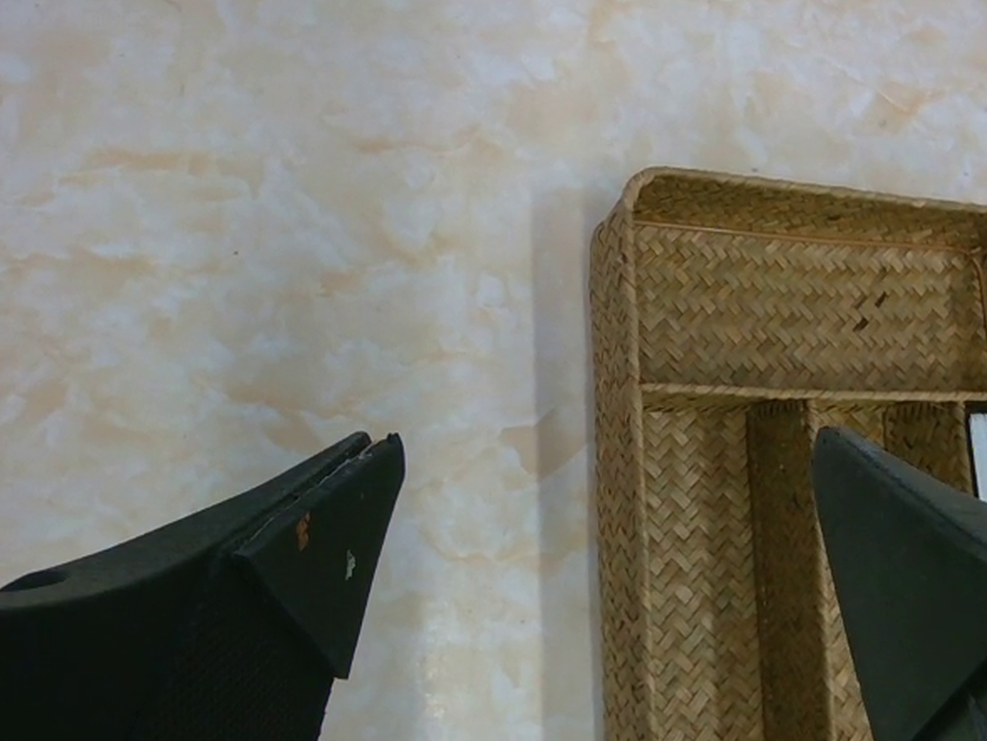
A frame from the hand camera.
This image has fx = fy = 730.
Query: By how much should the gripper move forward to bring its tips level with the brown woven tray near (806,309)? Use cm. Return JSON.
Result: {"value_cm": 20.0}
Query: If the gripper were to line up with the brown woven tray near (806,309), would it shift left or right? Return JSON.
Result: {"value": "right"}
